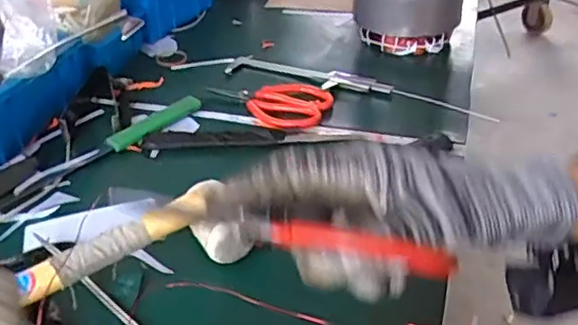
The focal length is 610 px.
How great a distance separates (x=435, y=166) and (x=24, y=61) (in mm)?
510

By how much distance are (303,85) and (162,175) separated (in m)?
0.219

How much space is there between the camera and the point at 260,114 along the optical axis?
0.718 meters

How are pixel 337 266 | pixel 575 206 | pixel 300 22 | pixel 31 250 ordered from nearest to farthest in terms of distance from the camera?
pixel 337 266
pixel 575 206
pixel 31 250
pixel 300 22

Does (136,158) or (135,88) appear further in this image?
(135,88)

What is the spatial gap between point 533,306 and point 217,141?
41.2 cm

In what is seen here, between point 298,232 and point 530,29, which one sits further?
point 530,29

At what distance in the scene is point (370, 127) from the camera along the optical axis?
0.695 metres

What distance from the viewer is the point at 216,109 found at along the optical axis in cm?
74.4

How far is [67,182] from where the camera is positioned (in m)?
0.641

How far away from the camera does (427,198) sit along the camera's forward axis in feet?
0.953

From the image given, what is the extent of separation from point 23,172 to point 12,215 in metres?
0.055

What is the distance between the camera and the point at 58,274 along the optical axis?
471 millimetres

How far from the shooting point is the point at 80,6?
0.763m

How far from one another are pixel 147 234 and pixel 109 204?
0.513ft

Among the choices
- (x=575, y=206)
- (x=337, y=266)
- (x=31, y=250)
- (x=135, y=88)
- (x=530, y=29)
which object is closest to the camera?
(x=337, y=266)

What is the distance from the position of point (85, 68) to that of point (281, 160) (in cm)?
55.7

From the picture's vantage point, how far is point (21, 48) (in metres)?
0.650

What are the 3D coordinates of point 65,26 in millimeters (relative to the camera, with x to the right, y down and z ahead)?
(-286, -175, 772)

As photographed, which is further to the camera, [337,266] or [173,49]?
[173,49]

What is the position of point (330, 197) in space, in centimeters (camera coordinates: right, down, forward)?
(2.1, 1.7, 30.4)

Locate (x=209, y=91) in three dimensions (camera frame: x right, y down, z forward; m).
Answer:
(-0.102, -0.092, 0.783)

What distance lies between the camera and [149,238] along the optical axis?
1.623 ft
